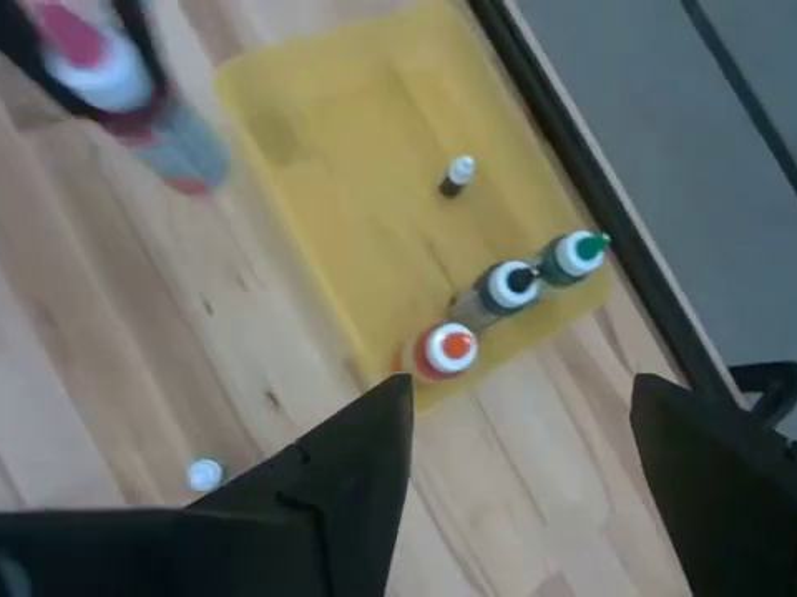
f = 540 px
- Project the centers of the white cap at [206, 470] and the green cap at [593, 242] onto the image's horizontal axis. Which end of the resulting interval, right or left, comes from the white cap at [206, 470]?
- left
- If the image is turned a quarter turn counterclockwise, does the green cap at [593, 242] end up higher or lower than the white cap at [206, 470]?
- higher
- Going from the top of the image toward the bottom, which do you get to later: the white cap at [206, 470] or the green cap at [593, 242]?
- the white cap
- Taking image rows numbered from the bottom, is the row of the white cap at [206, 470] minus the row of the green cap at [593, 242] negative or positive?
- negative
